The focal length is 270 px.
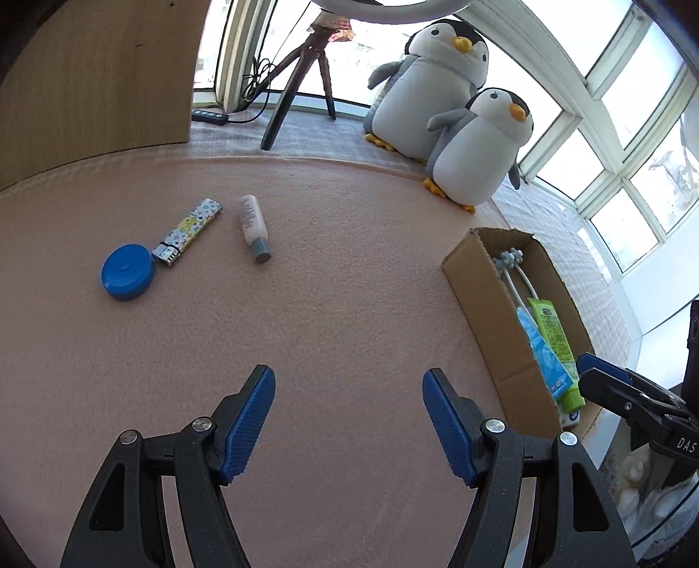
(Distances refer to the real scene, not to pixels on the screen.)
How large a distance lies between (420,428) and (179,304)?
0.217 metres

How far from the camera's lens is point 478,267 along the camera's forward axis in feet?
0.836

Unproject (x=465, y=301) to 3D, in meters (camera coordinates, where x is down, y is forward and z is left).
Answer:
(0.018, 0.277, -0.126)

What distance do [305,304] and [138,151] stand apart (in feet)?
1.056

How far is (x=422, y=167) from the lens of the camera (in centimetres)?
45.0

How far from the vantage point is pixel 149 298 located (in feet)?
0.573

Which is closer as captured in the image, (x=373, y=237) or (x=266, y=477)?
(x=266, y=477)

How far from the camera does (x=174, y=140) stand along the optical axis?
0.910 feet

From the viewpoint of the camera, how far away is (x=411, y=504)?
15.6 centimetres

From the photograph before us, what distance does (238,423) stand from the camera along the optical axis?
73mm

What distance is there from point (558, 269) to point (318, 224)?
1.760 feet

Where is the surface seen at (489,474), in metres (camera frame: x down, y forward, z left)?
(0.049, 0.051, -0.037)

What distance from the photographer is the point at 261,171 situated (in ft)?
0.973

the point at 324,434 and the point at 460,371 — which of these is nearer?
the point at 324,434

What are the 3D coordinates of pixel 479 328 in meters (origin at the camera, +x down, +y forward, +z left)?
(0.045, 0.260, -0.136)

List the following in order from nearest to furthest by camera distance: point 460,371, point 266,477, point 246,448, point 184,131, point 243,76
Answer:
point 246,448 → point 266,477 → point 460,371 → point 184,131 → point 243,76

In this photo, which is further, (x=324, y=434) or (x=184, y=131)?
(x=184, y=131)

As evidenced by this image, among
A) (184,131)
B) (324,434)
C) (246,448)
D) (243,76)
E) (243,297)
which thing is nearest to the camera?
(246,448)

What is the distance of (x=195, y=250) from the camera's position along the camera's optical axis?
0.697 feet

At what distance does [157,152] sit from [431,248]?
0.381 meters

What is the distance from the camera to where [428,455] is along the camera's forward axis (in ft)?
0.603

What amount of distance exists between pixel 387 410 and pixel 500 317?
138 millimetres

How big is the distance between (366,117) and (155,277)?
0.432 metres
